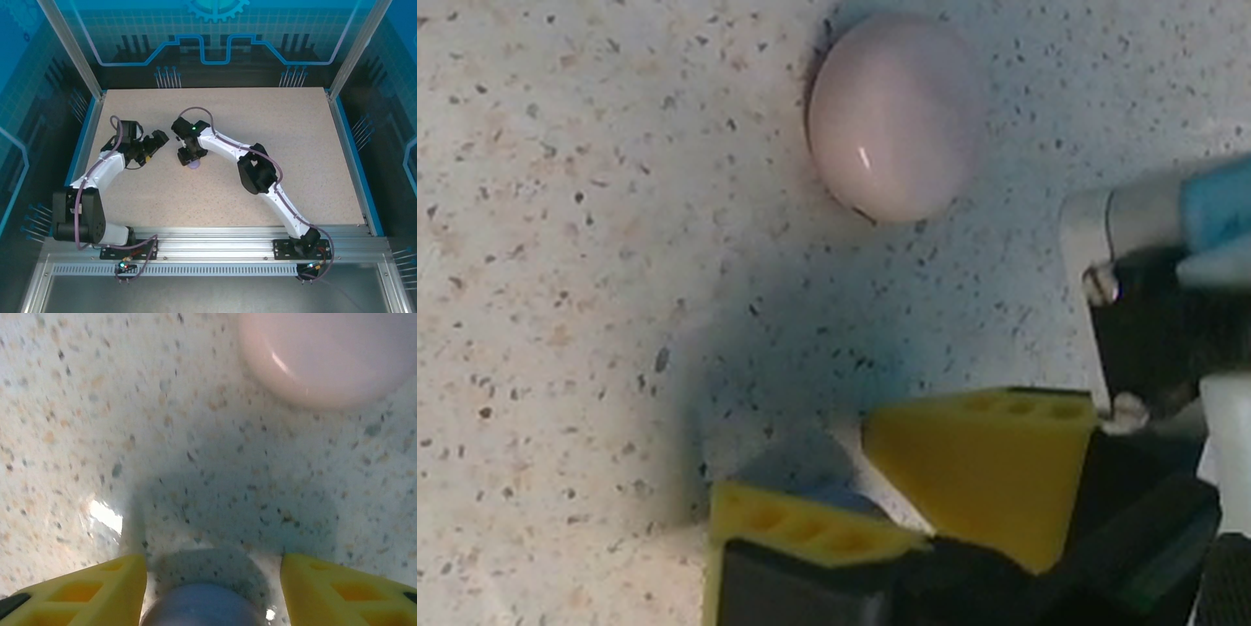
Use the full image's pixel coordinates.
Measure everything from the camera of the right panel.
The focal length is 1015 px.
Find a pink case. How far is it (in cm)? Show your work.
Location: (893, 115)
Endpoints: (894, 12), (894, 221)
Size in the image = 221 - 12 = 209 px
Actual size ≈ 4.8 cm
Depth = focal length * actual size / size in the image = 1015 * 4.8 / 209 = 23.3 cm
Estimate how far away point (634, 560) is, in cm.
22.0
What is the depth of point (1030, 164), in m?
0.291
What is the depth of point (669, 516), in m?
0.225
